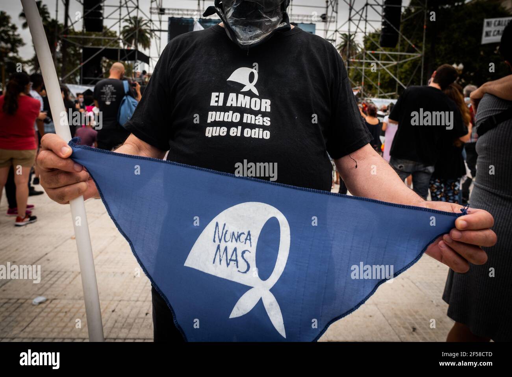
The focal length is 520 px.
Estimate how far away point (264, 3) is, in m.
2.135
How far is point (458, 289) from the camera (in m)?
2.615
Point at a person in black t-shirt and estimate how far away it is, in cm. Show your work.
Pixel: (424, 129)
Edges: (414, 191), (442, 65)
Apparent size = √((442 − 414)² + (191 − 65)²) = 129 px
Actual size ≈ 102.8 cm
Distance = focal length × actual size / apparent size = 520 × 102.8 / 129 = 414.4 cm
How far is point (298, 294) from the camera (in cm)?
205.2
